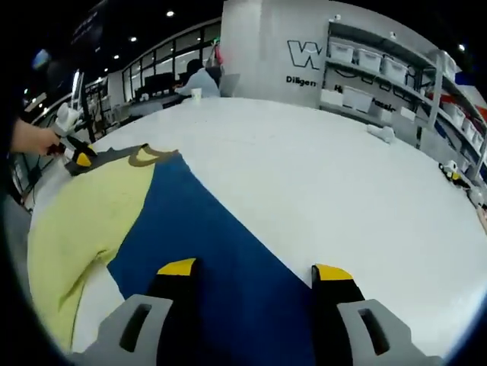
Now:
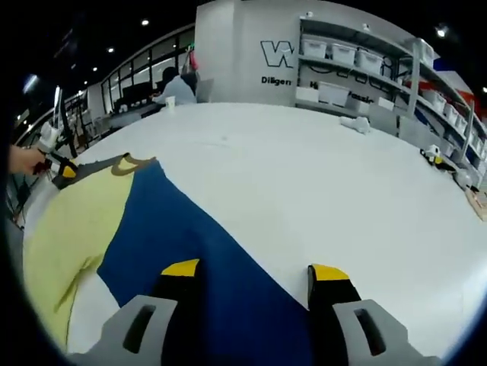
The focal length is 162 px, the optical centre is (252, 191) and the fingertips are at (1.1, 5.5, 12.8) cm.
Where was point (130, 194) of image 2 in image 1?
[150, 186]
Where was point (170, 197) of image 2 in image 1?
[192, 191]
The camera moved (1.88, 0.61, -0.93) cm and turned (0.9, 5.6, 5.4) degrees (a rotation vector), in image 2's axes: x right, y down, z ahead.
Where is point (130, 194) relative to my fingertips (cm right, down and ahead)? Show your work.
In image 1: (150, 186)
Lens distortion: too large to triangulate
Depth: about 18.8 cm
Right of the camera: about -18.0 cm
Down from the camera: about 0.4 cm
Offset = (right, down, depth) - fingertips = (-18.0, 0.4, 18.8) - (1.1, 5.5, 12.8) = (-19.1, -5.1, 6.0) cm
Between the fingers? no
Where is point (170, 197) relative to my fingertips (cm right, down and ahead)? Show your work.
In image 1: (192, 191)
Lens distortion: small
Without the rotation = (192, 191) rotated by (-0.9, -5.6, -5.4) degrees = (174, 200)
Parallax in x = 174 - 170 = 4 px, too small to triangulate
Depth: about 18.6 cm
Right of the camera: about -10.5 cm
Down from the camera: about 0.7 cm
Offset = (right, down, depth) - fingertips = (-10.5, 0.7, 18.6) - (1.1, 5.5, 12.8) = (-11.6, -4.8, 5.8) cm
Between the fingers? no
